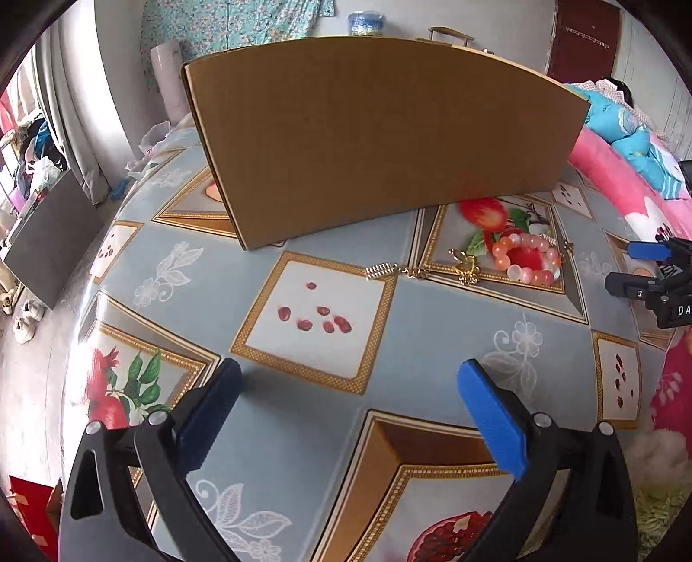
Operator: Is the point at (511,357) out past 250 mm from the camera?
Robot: nope
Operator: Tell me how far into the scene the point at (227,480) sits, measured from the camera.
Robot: 84 mm
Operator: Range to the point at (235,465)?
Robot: 89 mm
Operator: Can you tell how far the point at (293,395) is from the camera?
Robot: 108 mm
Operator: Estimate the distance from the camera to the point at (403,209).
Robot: 166 mm
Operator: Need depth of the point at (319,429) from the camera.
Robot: 100 mm
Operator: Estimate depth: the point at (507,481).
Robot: 79 mm
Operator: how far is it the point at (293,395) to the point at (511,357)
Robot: 107 mm
